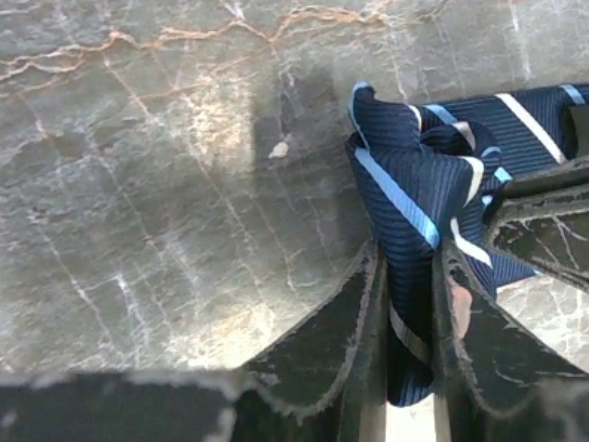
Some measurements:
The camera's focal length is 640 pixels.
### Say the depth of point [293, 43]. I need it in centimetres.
15.0 centimetres

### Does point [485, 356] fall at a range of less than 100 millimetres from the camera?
yep

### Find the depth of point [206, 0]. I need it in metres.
0.140 metres

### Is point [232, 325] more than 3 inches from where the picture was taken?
yep

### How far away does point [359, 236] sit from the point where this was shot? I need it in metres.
0.170 metres

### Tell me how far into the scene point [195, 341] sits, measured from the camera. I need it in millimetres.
158 millimetres

